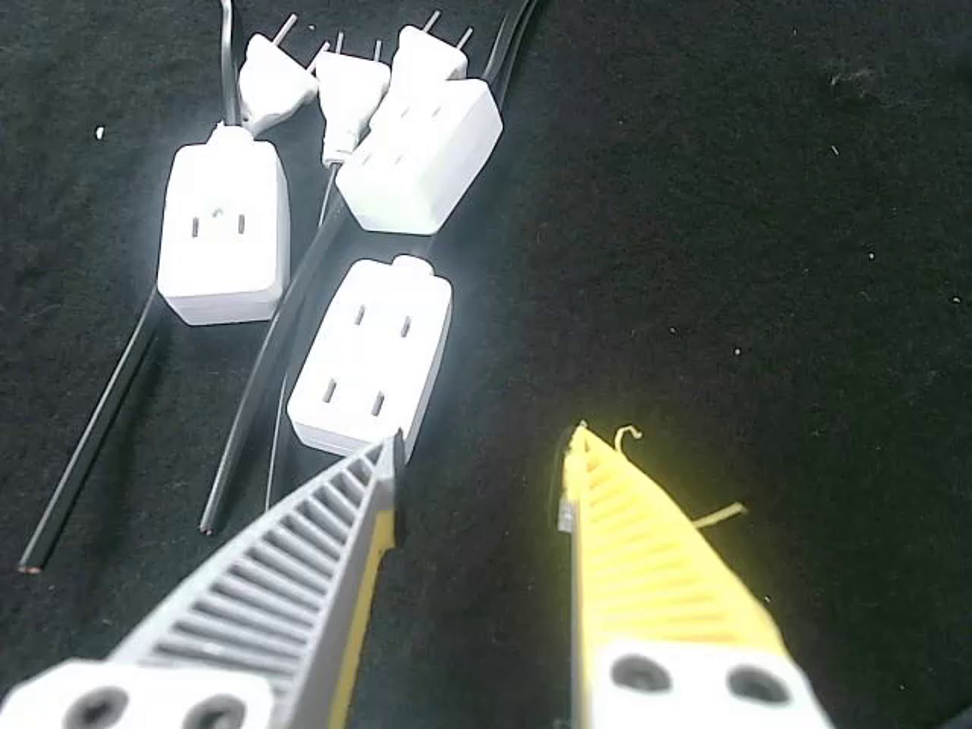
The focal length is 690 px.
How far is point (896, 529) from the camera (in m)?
0.175
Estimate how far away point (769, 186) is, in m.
0.225
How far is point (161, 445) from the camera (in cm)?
17.5
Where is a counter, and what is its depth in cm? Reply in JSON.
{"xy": [760, 228], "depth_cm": 21.7}
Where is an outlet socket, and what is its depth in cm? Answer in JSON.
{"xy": [372, 357], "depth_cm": 16.4}
